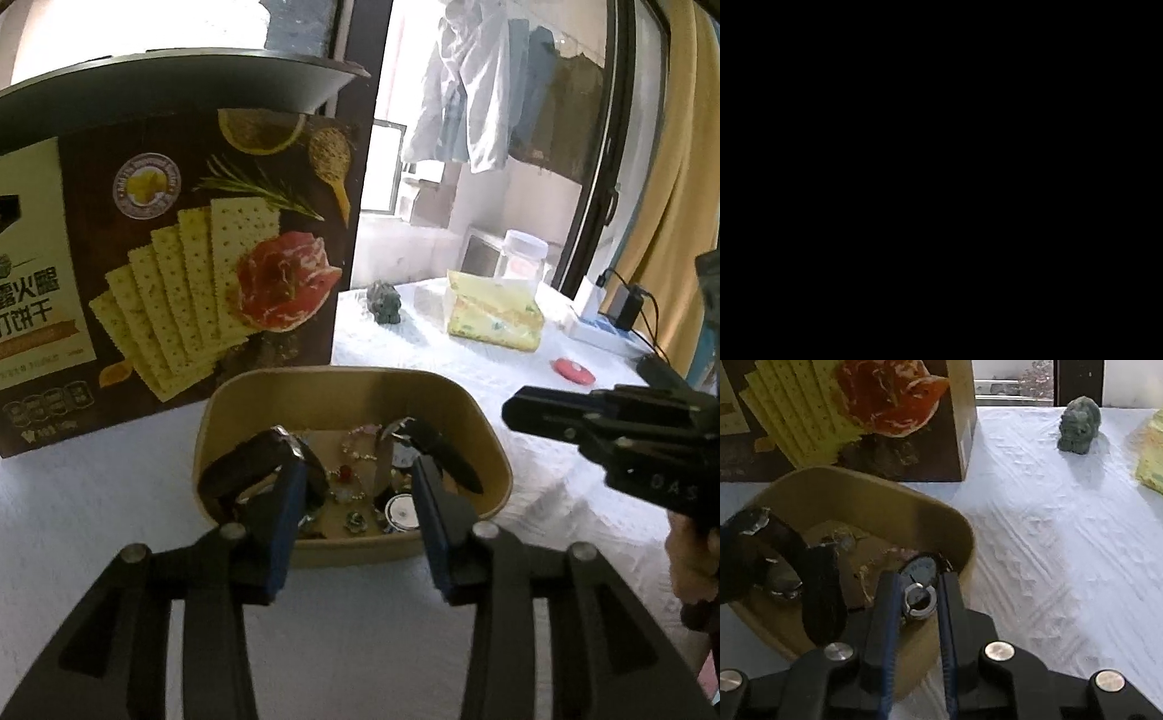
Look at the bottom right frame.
[INFO] d(the upright cracker box at pixel column 816, row 375, the white tabletop at pixel column 1117, row 593) (m): 0.263
[INFO] distance from camera to the small green figurine at pixel column 1079, row 425 (m): 0.286
[INFO] the upright cracker box at pixel column 816, row 375 distance to camera (m): 0.244
[INFO] depth order point column 744, row 521 vs point column 860, row 488 - farther: point column 860, row 488
[INFO] camera-to-white tabletop at pixel column 1117, row 593 distance (m): 0.204
[INFO] point column 917, row 459 compared to point column 1008, row 619, nearer: point column 1008, row 619
[INFO] point column 821, row 468 camera depth (m): 0.247
[INFO] the small green figurine at pixel column 1079, row 425 / point column 821, row 468 distance (m): 0.216
